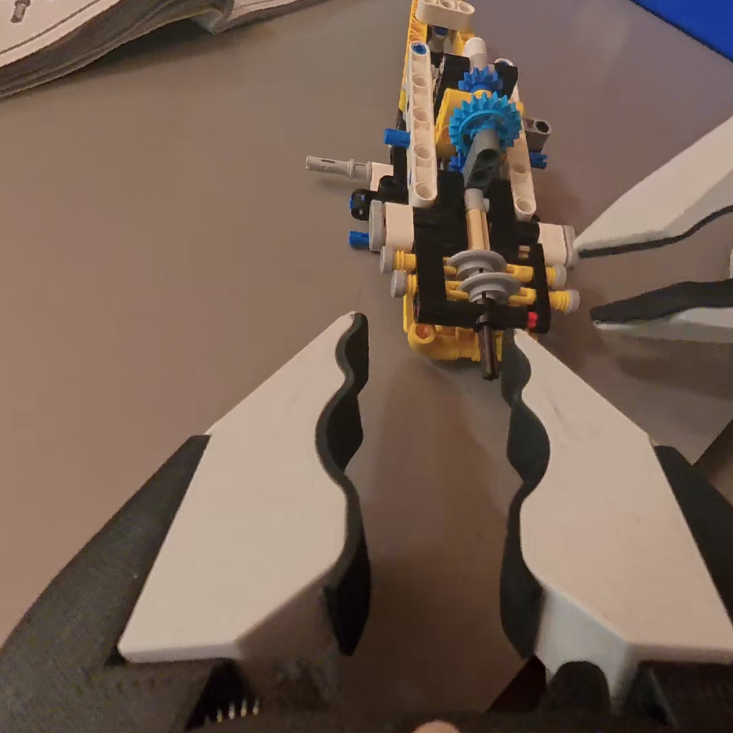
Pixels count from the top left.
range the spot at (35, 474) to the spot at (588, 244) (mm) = 150
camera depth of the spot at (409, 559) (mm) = 141
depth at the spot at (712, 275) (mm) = 221
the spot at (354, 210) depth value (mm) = 197
